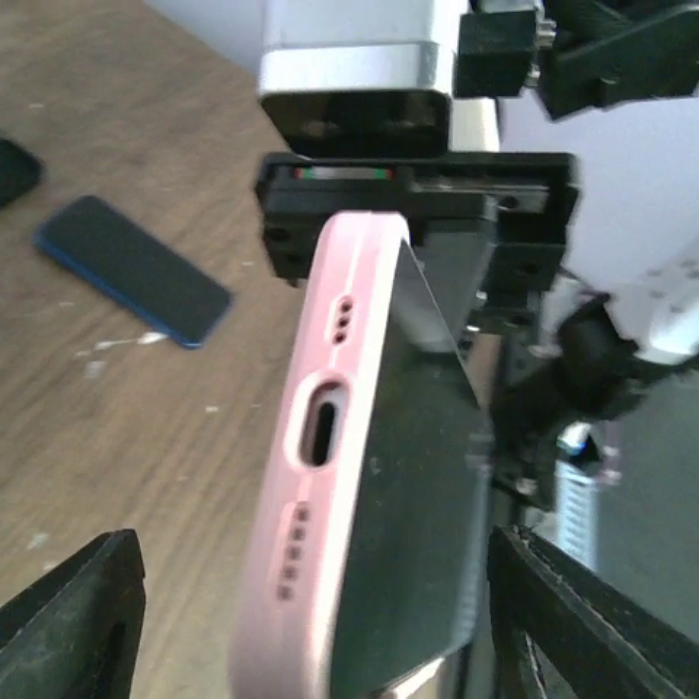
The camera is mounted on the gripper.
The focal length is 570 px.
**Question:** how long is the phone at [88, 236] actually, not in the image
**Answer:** The longest measurement of the phone at [88, 236] is around 14.8 centimetres.

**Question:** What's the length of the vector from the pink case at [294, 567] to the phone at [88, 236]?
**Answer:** The vector from the pink case at [294, 567] to the phone at [88, 236] has a length of 42.4 centimetres.

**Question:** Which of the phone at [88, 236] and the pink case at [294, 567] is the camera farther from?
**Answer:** Depth comparison of the phone at [88, 236] and the pink case at [294, 567]: the farther is the phone.

